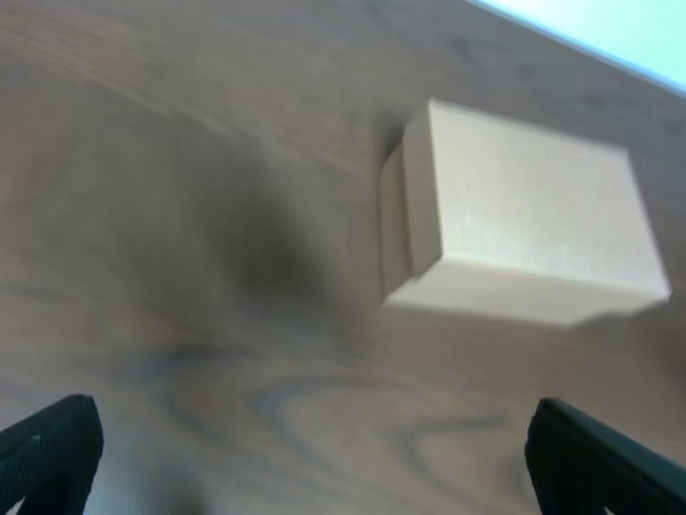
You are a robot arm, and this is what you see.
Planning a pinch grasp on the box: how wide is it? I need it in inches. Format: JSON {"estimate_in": 8.5}
